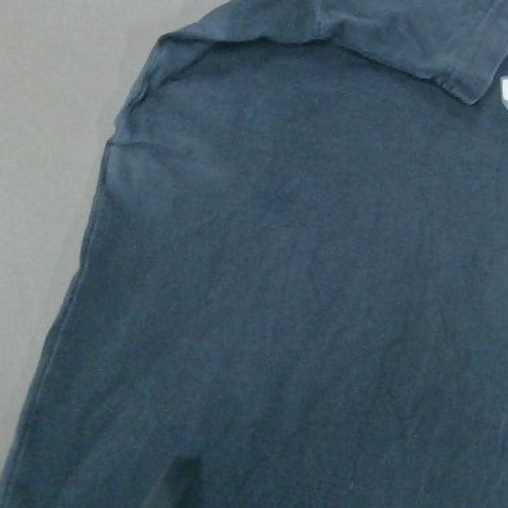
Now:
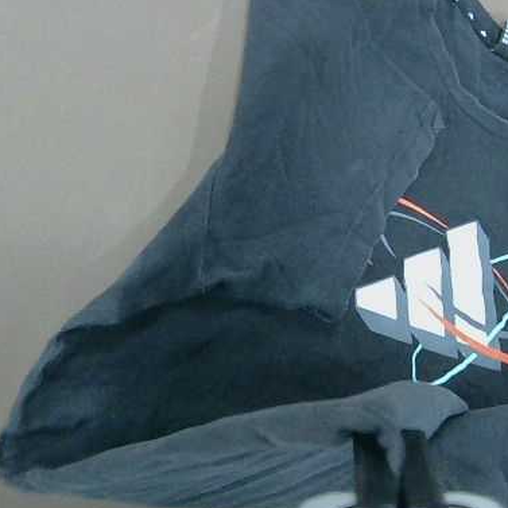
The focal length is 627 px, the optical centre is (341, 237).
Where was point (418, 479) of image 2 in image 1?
on the gripper
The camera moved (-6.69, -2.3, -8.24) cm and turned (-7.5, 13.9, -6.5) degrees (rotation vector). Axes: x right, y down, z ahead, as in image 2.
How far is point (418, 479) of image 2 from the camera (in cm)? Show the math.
Same point in image 1: it moves with the camera, so can't triangulate
Estimated depth ~ 12.1 cm
